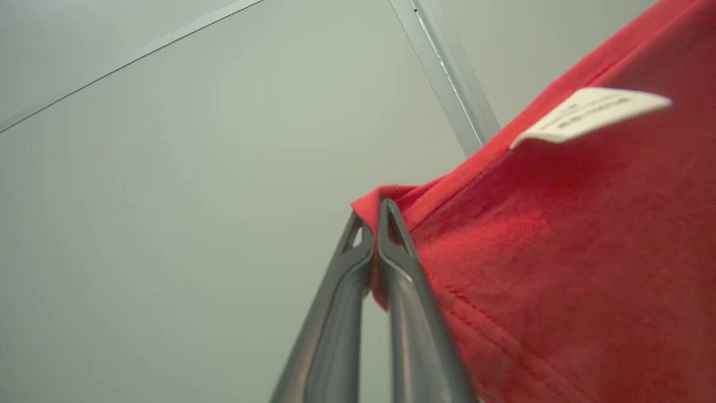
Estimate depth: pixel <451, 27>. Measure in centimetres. Looks like 51.6 cm.
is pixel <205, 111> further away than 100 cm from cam nope
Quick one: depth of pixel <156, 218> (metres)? That's 0.532 m.
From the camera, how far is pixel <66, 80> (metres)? It's about 0.495 m away.
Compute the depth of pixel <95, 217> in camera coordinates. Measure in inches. That's 20.0 in.
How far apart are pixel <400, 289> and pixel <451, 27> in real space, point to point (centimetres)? Best guess: 57.8 cm.
